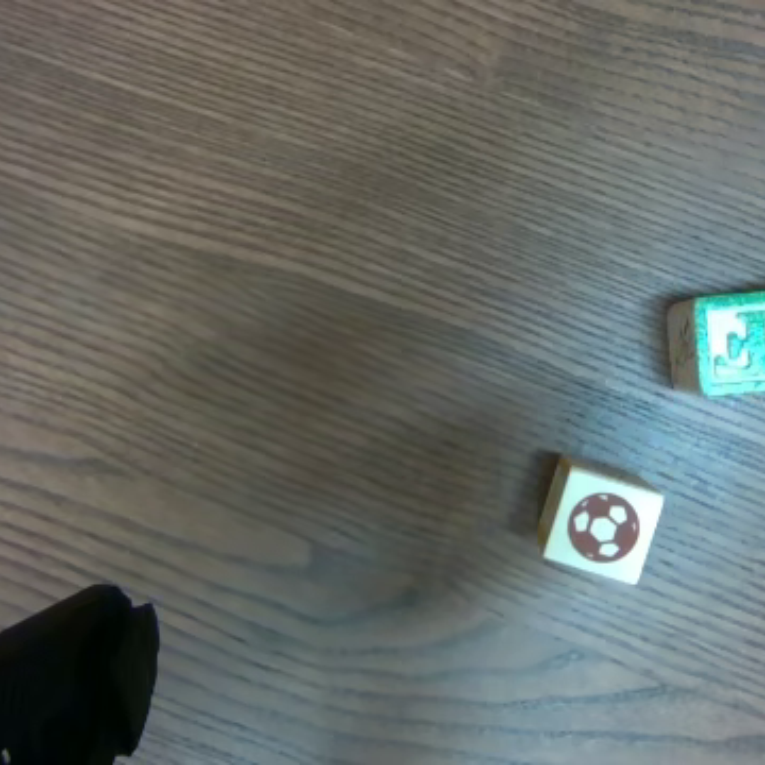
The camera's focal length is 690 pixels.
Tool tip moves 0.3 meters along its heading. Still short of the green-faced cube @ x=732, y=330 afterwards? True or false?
false
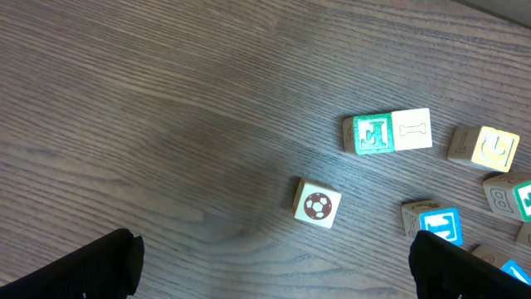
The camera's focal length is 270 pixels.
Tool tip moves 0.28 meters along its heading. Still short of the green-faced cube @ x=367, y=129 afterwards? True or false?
false
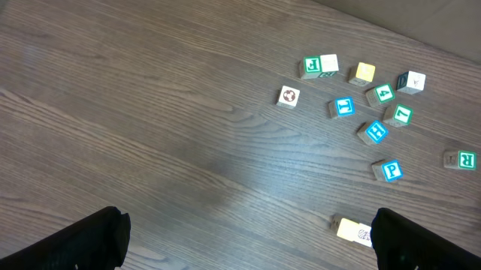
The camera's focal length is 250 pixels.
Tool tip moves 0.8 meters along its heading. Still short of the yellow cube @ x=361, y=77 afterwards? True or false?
false
